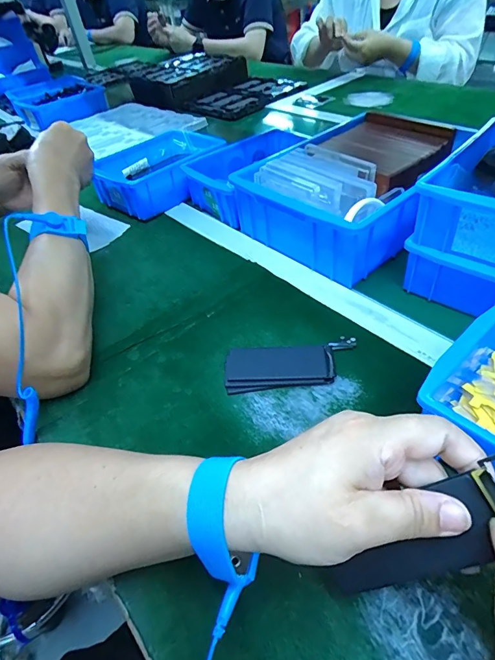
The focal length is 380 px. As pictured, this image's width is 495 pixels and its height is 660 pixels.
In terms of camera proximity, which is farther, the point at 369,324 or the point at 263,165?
the point at 263,165

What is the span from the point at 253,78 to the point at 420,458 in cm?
128.9

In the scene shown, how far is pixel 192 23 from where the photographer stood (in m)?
1.505

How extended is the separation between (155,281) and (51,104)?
0.799m

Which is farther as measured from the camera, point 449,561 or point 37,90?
point 37,90

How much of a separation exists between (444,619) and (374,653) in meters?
0.045

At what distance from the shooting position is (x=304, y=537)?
0.166m

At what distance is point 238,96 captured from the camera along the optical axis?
103.5cm

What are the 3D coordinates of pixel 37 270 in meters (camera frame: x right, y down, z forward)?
(-0.188, -0.053, 0.345)

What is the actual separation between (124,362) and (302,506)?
26.4cm

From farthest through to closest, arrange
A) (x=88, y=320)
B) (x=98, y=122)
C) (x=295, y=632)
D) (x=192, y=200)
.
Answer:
(x=98, y=122) → (x=192, y=200) → (x=88, y=320) → (x=295, y=632)

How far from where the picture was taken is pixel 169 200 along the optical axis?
614 millimetres

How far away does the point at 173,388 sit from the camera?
0.354 m

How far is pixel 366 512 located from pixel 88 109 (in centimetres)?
117.1

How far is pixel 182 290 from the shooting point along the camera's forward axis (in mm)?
459

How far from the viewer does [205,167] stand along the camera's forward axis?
61.7cm

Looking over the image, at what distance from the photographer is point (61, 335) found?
33.1 cm

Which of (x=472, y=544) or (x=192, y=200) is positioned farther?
(x=192, y=200)

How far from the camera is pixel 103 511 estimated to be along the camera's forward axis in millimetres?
205

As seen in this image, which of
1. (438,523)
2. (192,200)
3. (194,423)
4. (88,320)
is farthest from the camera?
(192,200)

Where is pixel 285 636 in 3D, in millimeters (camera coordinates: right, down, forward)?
(22, 177, 221)

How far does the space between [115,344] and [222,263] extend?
17.1 centimetres

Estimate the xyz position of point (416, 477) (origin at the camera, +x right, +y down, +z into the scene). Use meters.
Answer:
(0.082, 0.071, 0.186)
